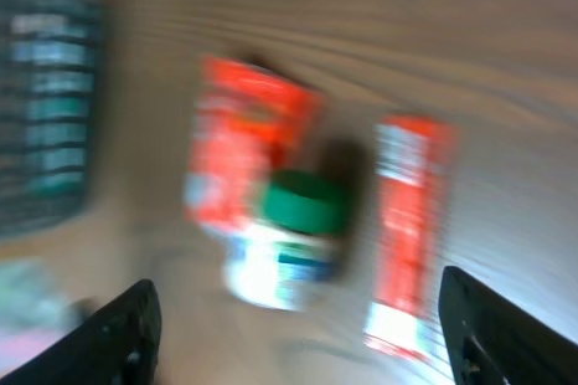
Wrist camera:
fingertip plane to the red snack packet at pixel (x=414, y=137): 0.17 metres
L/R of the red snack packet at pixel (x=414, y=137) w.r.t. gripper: right
